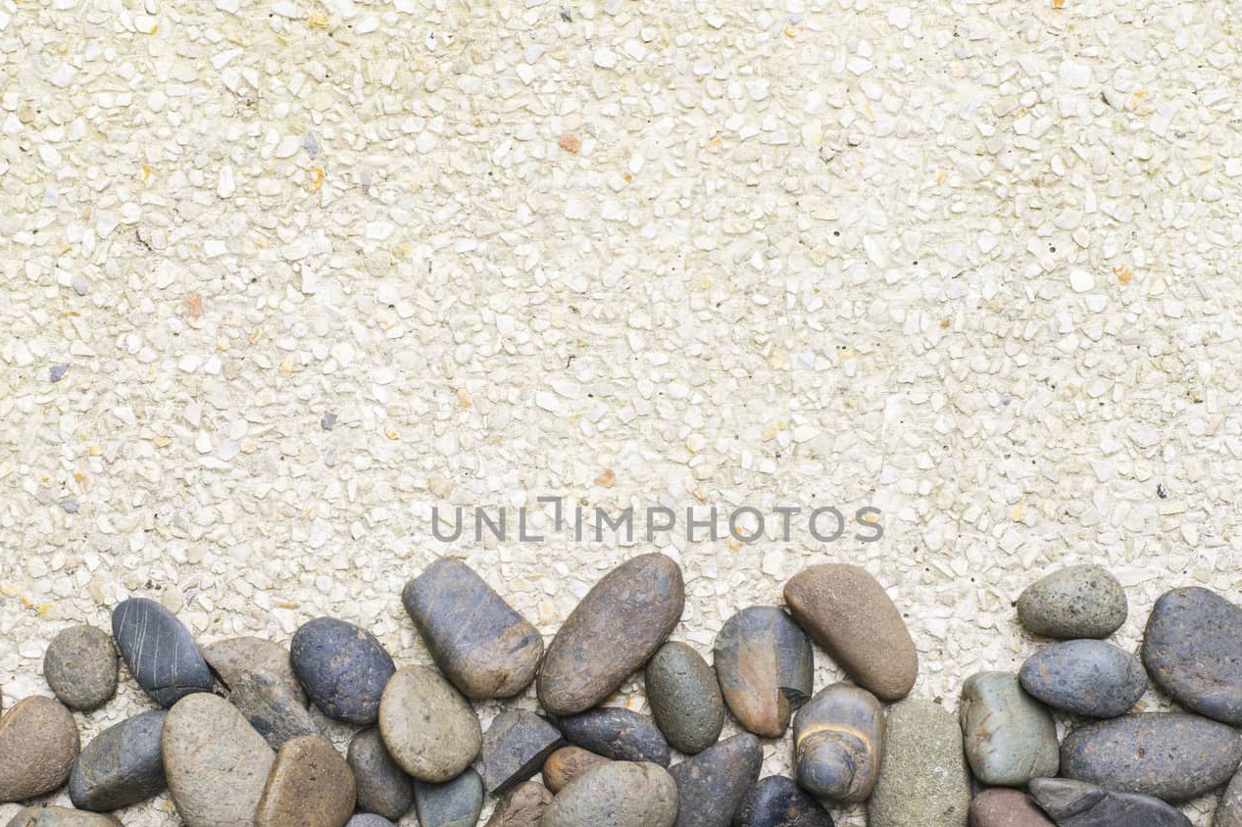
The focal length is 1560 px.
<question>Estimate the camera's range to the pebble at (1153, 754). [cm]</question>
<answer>It's about 48.3 cm away.</answer>
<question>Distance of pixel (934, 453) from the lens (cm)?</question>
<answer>50.6 cm from the camera.</answer>
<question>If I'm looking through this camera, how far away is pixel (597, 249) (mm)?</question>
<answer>Depth: 512 mm.</answer>
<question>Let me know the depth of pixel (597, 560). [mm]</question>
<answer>I'd estimate 505 mm.</answer>
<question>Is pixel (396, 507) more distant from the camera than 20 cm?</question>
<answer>yes</answer>
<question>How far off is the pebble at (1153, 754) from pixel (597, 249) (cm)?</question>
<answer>Around 23.9 cm, point to point.</answer>
